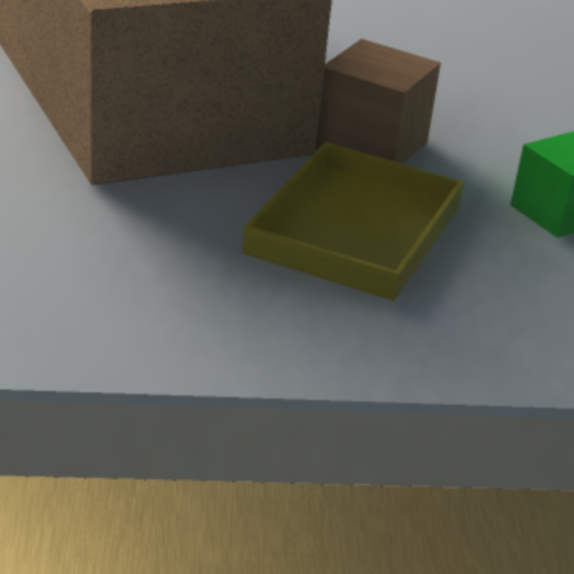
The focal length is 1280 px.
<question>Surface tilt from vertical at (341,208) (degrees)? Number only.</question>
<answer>90</answer>
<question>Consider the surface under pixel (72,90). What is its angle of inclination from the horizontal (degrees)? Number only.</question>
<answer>90</answer>
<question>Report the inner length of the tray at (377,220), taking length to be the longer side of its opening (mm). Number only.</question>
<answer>62</answer>
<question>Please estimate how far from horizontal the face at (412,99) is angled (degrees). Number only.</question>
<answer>90</answer>
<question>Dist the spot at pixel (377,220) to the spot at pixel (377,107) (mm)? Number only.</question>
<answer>44</answer>
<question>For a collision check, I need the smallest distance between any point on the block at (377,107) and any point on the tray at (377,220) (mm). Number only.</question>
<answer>8</answer>
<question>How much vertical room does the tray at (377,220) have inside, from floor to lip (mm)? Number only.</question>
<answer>8</answer>
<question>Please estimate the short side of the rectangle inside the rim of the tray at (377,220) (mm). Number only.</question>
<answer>47</answer>
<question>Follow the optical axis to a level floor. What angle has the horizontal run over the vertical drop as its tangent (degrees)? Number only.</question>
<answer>56</answer>
